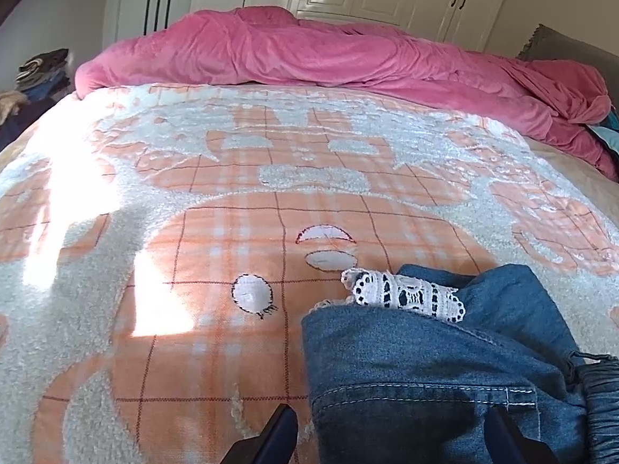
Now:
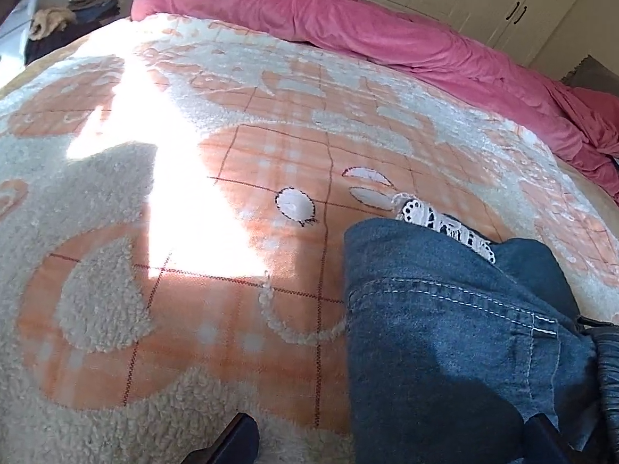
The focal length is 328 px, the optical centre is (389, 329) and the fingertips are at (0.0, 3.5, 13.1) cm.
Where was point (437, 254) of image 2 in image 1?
[395, 339]
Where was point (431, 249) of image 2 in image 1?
[388, 337]
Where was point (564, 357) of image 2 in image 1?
[547, 426]
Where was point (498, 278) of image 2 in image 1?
[469, 342]
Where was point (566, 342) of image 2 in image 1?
[547, 410]
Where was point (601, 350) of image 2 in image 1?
[592, 406]
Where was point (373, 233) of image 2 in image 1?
[325, 328]
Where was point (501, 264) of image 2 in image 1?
[473, 312]
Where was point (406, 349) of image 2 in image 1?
out of view
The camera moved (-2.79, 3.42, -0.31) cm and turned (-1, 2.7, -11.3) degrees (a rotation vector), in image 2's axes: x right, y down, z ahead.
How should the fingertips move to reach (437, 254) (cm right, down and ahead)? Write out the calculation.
In image 1: (395, 339)
Lens distortion: small
With the camera's turn undone = (395, 339) rotated by (1, -2.7, 11.3) degrees = (378, 333)
Disparity in y = 333 - 254 = 79 px
Pixels from centre = 333 - 329 = 4 px
Depth = (focal length · move down - pixels from centre · move ahead) / disparity = (328 · 3.42 - 4 · (-0.31)) / 79 = (1121.76 - (-1.24)) / 79 = 1123 / 79 = 14.2 cm
Right of the camera ≈ 2.1 cm
Down from the camera ≈ -3.4 cm
From the fingertips = (right, down, depth) - fingertips = (2.1, -3.4, 14.2) - (0.0, 3.5, 13.1) = (2.1, -6.9, 1.1) cm
Between the fingers? no
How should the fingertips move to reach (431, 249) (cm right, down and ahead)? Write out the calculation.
In image 1: (388, 337)
Lens distortion: small
With the camera's turn undone = (388, 337) rotated by (1, -2.7, 11.3) degrees = (372, 329)
Disparity in y = 329 - 249 = 80 px
Pixels from centre = 329 - 329 = 0 px
Depth = (focal length · move down - pixels from centre · move ahead) / disparity = (328 · 3.42 - 0 · (-0.31)) / 80 = (1121.76 - 0) / 80 = 1121.76 / 80 = 14.0 cm
Right of the camera = (x - centre x) · depth / focal length = (431 - 389) · 14.0 / 328 = 1.8 cm
Down from the camera = (y - centre y) · depth / focal length = (249 - 329) · 14.0 / 328 = -3.4 cm
From the fingertips = (right, down, depth) - fingertips = (1.8, -3.4, 14.0) - (0.0, 3.5, 13.1) = (1.8, -6.9, 0.9) cm
Between the fingers? no
